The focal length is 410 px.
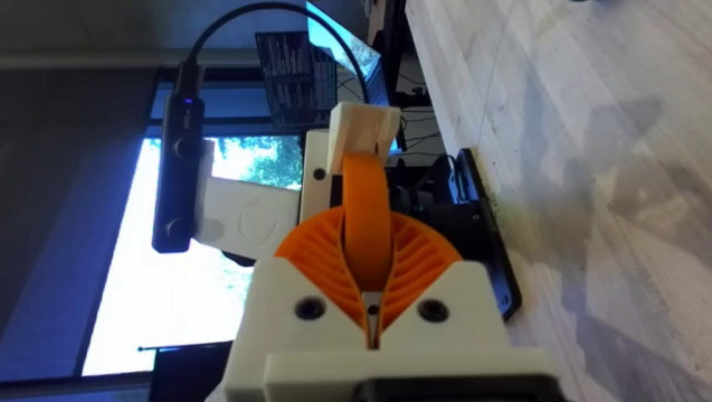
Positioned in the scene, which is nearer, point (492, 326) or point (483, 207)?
point (492, 326)

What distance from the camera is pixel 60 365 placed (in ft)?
7.320

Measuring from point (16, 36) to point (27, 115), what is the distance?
23.41 inches

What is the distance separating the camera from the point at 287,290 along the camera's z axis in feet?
0.402

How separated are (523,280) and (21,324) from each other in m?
2.877

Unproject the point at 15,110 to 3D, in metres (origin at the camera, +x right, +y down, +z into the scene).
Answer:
(-2.517, -0.671, 3.028)

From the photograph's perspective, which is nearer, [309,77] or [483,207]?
[483,207]

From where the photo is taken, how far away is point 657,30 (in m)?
0.217

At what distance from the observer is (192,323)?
2.474m

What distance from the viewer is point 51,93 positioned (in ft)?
10.305

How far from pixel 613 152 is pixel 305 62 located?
1.810 meters

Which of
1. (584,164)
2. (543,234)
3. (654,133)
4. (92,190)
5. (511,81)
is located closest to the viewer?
(654,133)

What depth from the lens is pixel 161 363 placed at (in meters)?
1.821

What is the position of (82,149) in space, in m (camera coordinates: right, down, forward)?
(-1.951, -0.368, 2.922)

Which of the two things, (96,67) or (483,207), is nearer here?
(483,207)

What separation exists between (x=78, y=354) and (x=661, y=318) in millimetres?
2768

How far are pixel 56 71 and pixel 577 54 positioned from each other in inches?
157.97

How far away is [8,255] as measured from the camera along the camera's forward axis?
250.0cm

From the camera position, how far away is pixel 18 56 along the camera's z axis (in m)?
3.131

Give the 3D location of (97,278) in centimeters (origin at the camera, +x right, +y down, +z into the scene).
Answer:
(-156.2, 46.7, 249.3)

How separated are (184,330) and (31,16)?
8.121 feet

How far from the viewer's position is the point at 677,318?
21.3 centimetres

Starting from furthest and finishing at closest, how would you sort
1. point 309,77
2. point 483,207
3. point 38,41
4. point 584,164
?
point 38,41 > point 309,77 > point 483,207 > point 584,164
